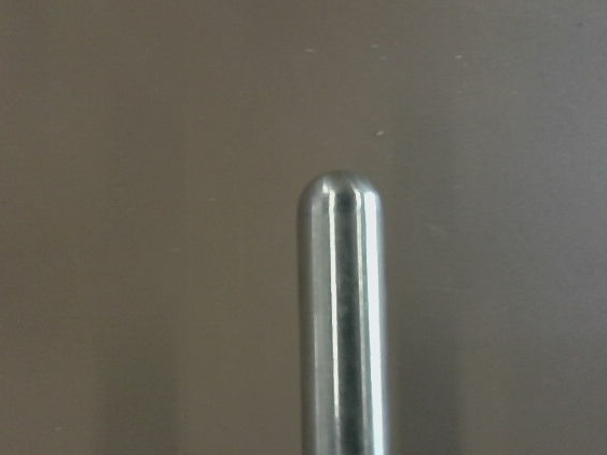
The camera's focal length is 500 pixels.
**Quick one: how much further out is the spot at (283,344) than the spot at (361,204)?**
102 mm

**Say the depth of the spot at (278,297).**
217 mm

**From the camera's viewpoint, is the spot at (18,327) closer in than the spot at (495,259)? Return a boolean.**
true

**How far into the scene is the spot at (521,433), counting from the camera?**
233 mm

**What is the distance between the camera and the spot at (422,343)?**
229 mm

